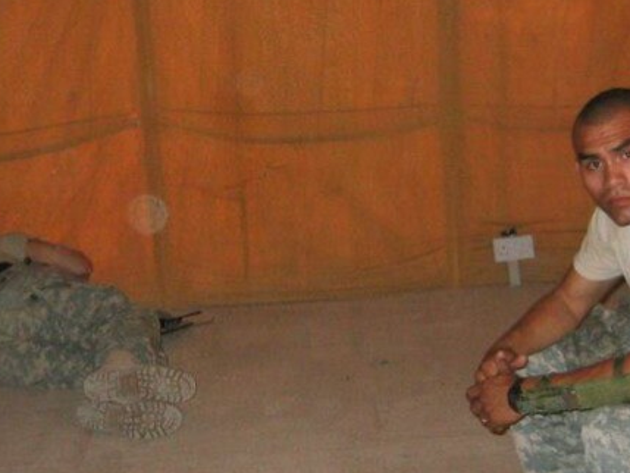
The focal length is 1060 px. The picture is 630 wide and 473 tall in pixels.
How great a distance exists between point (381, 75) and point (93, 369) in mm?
1932

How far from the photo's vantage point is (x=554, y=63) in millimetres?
4947

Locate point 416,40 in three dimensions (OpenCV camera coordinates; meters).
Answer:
(0.46, -0.90, 4.92)

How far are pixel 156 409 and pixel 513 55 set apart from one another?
8.00ft

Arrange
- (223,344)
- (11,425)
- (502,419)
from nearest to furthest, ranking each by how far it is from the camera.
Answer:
(502,419) → (11,425) → (223,344)

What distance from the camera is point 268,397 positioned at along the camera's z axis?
12.8ft

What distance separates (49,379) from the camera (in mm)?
4083

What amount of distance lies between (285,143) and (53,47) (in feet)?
3.84

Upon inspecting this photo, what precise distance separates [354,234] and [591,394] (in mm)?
2900

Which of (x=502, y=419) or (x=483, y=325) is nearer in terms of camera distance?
(x=502, y=419)

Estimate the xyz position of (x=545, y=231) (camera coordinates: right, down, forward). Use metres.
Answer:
(1.09, -0.02, 5.11)

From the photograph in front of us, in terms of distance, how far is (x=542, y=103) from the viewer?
196 inches

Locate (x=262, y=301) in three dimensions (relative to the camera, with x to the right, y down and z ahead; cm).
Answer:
(-26, 32, 513)

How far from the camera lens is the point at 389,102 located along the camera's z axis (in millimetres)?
4971

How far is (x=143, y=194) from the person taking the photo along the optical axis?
16.5ft

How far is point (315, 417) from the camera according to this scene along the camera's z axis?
145 inches

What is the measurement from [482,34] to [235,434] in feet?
7.63

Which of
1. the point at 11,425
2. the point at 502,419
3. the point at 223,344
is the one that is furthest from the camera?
the point at 223,344

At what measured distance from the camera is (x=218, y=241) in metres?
5.08

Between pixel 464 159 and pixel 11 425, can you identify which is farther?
pixel 464 159

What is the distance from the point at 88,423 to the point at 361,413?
946 millimetres

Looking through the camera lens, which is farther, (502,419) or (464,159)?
(464,159)

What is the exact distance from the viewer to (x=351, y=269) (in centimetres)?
512
